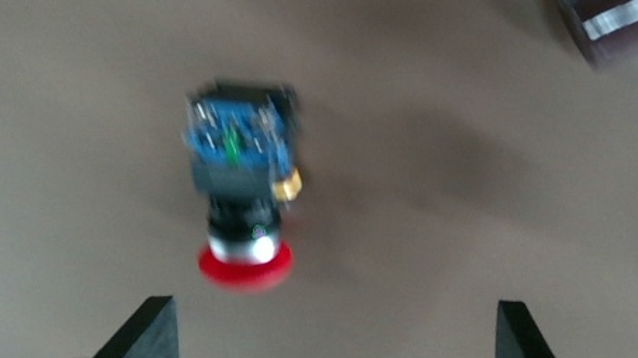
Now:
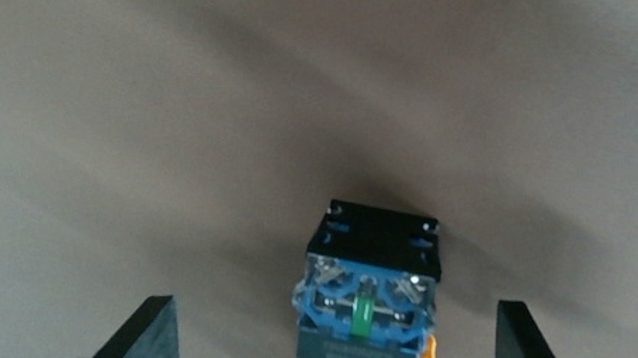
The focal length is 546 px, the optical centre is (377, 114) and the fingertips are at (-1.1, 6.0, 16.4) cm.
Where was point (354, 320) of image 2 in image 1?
[227, 151]
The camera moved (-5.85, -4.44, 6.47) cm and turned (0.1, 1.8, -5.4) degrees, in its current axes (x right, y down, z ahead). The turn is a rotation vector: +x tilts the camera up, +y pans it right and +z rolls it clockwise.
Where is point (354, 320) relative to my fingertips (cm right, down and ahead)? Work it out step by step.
Match in image 1: (227, 151)
Lens distortion: small
Without the rotation = (227, 151) rotated by (-0.1, -1.8, 5.4) degrees = (205, 137)
Parallax in y = 137 - 320 = -183 px
Pixels from centre = 137 - 114 = 23 px
Depth = (focal length * move down - pixels from centre * move ahead) / parallax = (546 * (-4.44) - 23 * 6.47) / (-183) = (-2424.24 - 148.81) / (-183) = -2573.05 / (-183) = 14.1 cm
Right of the camera = (x - centre x) * depth / focal length = (354 - 377) * 14.1 / 546 = -0.6 cm
Down from the camera = (y - centre y) * depth / focal length = (320 - 114) * 14.1 / 546 = 5.3 cm
From the fingertips = (right, down, depth) - fingertips = (-0.6, 5.3, 14.1) - (-1.1, 6.0, 16.4) = (0.5, -0.7, -2.3) cm
Between the fingers? yes
